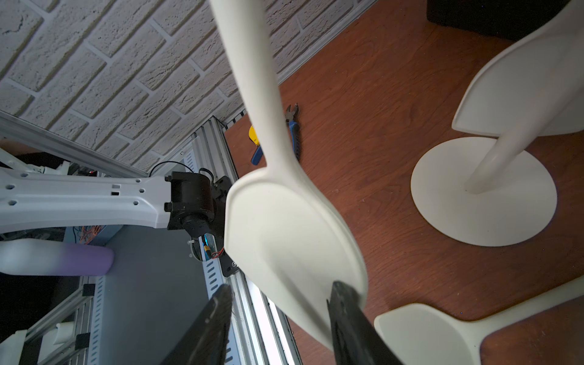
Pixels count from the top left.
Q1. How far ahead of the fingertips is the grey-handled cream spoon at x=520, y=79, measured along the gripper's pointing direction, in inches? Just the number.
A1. 4.0

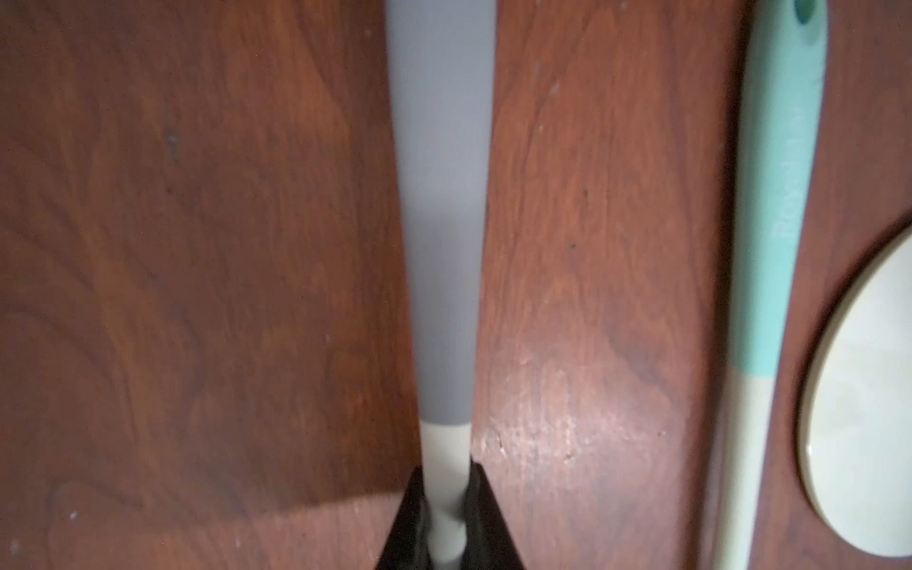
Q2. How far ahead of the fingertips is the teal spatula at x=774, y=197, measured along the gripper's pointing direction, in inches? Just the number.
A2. 1.2

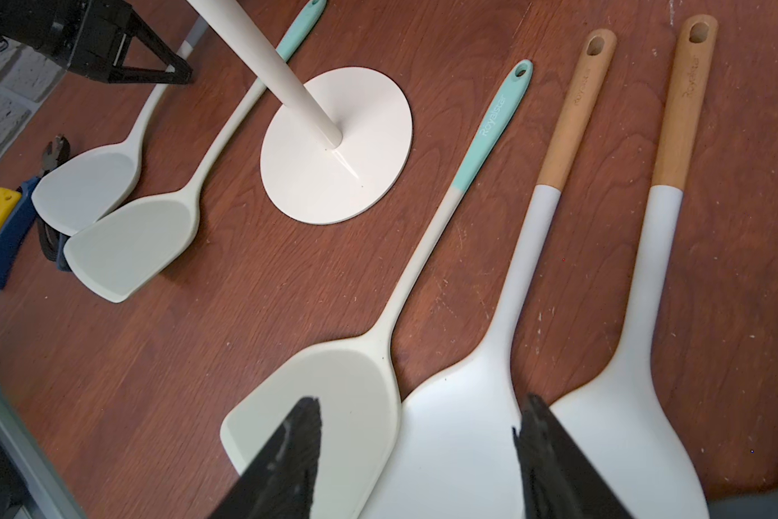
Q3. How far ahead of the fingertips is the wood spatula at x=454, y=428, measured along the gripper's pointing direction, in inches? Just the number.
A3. 3.2

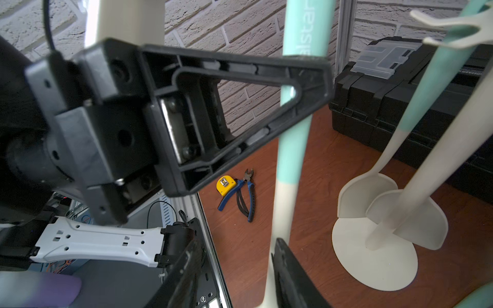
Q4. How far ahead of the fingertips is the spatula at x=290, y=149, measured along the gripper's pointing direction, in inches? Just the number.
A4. 0.4

